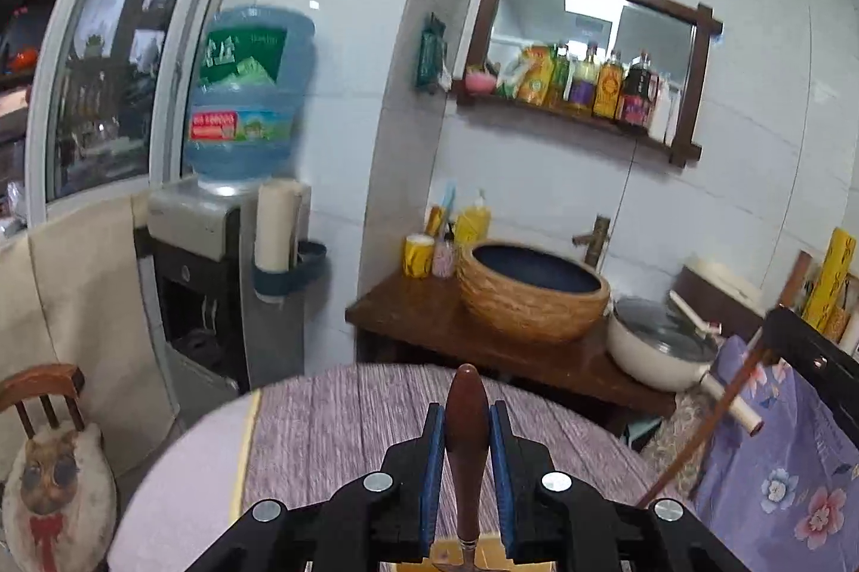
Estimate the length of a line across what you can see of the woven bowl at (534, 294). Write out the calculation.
True size ≈ 34.3 cm
Edges: (457, 270), (600, 317)
Size in the image = √((600 − 457)² + (317 − 270)²) = 151 px
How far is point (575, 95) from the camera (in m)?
0.827
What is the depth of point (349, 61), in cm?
63.7
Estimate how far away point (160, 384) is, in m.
0.757
